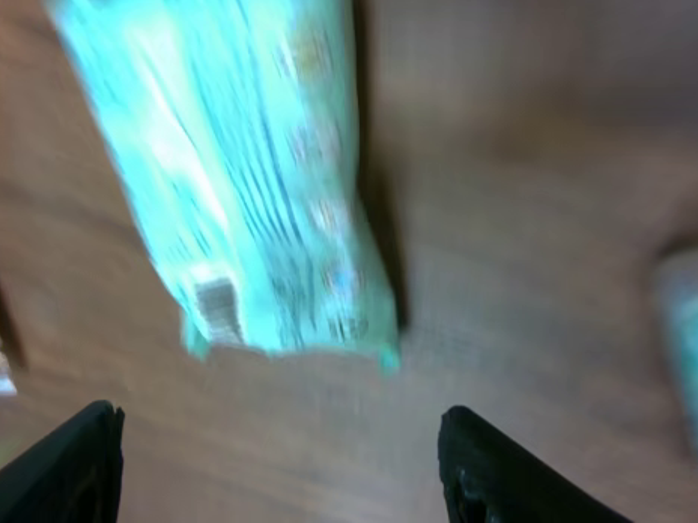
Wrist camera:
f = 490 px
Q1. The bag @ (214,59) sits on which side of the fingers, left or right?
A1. left

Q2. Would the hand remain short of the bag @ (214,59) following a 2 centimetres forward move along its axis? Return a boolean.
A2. true

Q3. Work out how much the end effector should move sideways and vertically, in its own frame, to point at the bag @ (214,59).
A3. left: 1.8 centimetres and up: 6.5 centimetres

